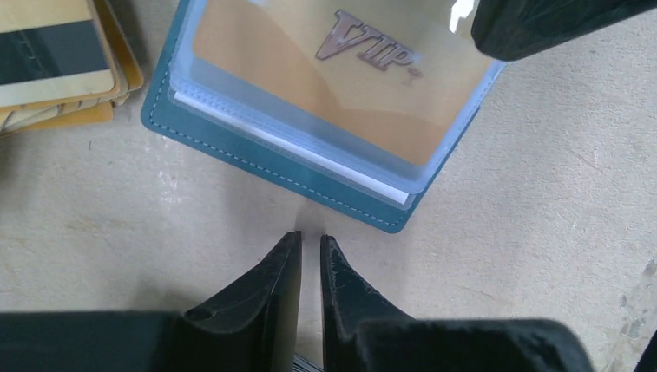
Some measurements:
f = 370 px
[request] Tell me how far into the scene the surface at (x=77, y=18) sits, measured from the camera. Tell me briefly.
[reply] Roughly 9.5 cm.
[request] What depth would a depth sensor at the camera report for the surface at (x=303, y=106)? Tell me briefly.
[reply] Around 12.0 cm.
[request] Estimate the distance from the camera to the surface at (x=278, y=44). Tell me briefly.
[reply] Looks like 11.2 cm.
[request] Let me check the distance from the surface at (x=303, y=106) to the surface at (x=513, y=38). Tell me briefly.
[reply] Straight line: 6.7 cm.
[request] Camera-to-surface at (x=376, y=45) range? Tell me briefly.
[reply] Roughly 11.4 cm from the viewpoint.
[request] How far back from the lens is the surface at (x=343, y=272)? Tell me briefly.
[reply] Roughly 10.1 cm from the viewpoint.
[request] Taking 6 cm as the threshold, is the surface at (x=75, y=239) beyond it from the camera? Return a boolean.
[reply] true
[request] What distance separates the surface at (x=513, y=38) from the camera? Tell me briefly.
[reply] Roughly 6.9 cm.
